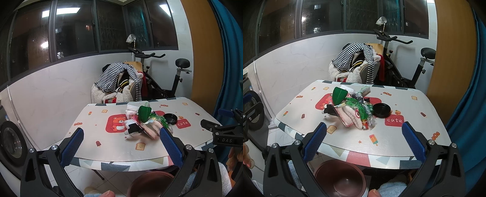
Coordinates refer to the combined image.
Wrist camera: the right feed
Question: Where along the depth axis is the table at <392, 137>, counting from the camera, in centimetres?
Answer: ~33 centimetres

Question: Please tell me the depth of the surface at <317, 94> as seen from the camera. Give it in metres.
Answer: ~0.61 metres

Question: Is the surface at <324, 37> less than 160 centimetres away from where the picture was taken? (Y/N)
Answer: Y

